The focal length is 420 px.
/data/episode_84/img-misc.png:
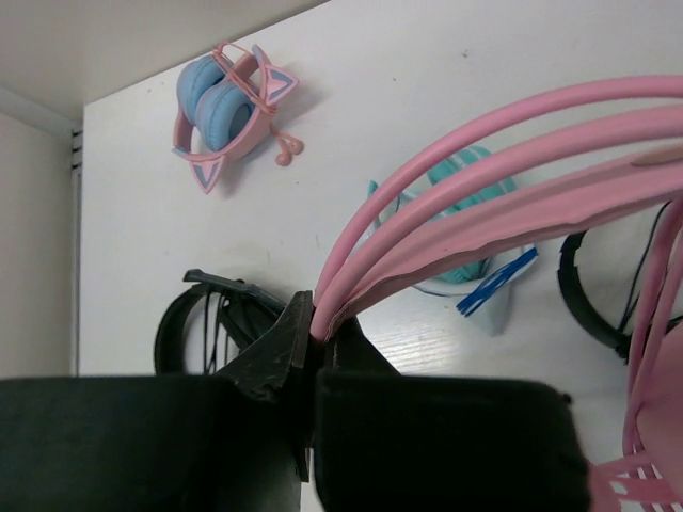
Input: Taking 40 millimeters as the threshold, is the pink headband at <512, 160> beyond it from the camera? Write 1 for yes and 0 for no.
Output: 1
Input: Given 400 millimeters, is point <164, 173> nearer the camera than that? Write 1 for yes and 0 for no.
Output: 0
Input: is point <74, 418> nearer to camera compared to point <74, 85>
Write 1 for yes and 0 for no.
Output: 1
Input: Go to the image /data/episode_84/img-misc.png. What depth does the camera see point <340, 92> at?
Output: It's roughly 508 millimeters from the lens.
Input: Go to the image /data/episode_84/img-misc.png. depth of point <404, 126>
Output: Around 471 millimeters.
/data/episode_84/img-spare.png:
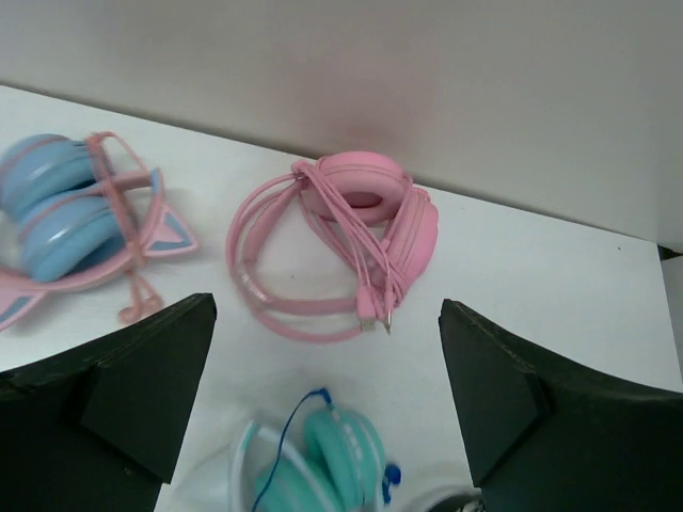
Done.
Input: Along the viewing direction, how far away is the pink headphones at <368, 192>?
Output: Estimated at 410 millimeters.
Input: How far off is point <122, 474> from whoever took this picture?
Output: It's 91 millimeters away.
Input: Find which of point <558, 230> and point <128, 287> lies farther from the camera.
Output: Probably point <558, 230>.
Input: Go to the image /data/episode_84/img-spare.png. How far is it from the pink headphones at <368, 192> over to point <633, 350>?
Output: The distance is about 482 millimeters.
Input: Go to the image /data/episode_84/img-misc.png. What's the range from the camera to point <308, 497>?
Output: It's about 89 millimeters away.
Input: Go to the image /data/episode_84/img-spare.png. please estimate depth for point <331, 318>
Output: The camera is 454 millimeters from point <331, 318>.
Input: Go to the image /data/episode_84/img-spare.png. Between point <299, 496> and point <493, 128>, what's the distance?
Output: Close to 383 millimeters.
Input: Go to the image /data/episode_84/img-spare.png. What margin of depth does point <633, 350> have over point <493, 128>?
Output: It's 177 millimeters deeper.
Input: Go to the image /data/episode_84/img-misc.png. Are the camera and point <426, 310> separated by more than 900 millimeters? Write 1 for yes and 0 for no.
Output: 0
